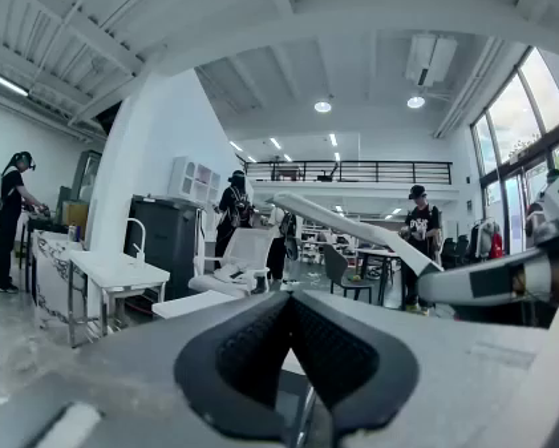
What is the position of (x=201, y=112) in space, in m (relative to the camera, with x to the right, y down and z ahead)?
(-1.528, -2.091, 3.307)

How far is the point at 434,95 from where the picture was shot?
4.139m

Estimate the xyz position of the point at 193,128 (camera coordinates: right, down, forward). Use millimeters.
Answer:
(-1597, -1699, 3212)

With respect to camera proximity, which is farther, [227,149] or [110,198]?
[227,149]

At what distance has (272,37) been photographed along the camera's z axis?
1.149 metres

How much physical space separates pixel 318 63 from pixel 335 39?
1025 millimetres

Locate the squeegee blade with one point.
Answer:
(356, 227)

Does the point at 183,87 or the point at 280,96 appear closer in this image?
the point at 183,87

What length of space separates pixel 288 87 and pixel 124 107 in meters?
5.657

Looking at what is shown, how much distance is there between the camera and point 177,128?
286.6 cm

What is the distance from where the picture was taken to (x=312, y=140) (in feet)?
22.750

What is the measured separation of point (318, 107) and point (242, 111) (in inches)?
148.33

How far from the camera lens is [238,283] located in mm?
1501

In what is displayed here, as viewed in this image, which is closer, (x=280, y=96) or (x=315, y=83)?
(x=315, y=83)

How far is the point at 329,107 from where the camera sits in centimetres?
538.6

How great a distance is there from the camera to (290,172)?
710.2 centimetres

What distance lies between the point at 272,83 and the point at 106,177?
6369mm

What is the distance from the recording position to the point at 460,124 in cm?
446.1
